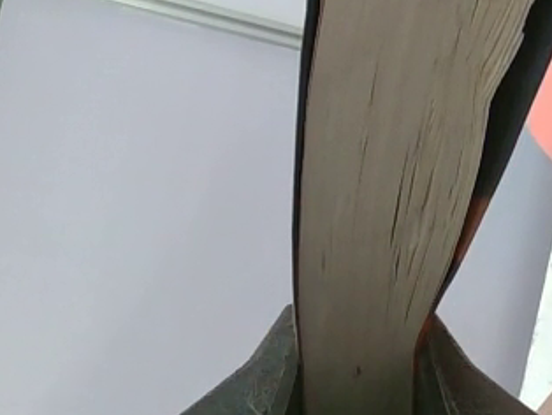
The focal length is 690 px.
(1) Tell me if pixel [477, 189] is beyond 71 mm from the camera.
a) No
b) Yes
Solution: b) Yes
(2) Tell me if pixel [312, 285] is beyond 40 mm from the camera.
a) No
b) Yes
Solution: b) Yes
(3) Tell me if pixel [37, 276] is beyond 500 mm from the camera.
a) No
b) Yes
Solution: b) Yes
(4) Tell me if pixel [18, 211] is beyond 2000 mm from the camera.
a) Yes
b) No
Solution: b) No
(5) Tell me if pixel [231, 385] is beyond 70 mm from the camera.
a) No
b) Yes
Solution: b) Yes
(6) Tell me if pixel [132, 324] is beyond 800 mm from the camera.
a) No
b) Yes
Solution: b) Yes
